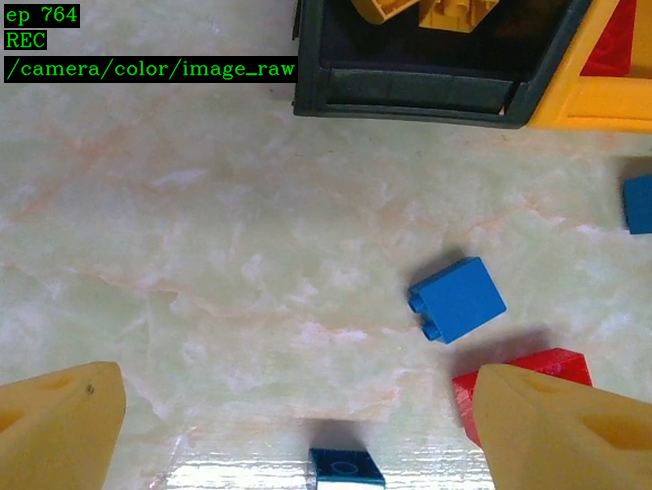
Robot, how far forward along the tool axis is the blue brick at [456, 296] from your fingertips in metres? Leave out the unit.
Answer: 0.112
